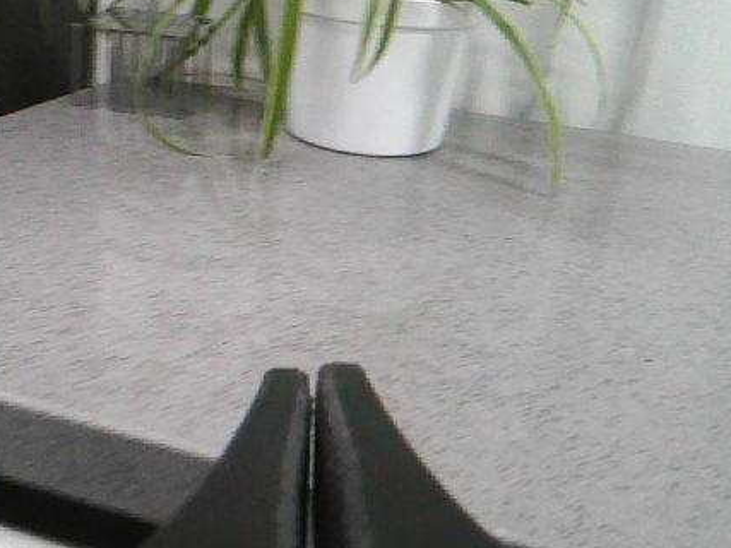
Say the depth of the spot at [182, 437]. 33.4 centimeters, roughly.
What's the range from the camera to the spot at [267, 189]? Around 60.1 centimeters.
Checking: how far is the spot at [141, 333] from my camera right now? About 40.0 centimeters from the camera.
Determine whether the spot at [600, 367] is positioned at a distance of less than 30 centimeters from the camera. No.
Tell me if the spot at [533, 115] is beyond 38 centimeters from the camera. Yes.
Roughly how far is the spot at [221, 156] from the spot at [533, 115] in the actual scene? Close to 37.7 centimeters.
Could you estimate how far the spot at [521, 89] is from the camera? Somewhere near 88.5 centimeters.
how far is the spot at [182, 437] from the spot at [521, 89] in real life About 65.2 centimeters.
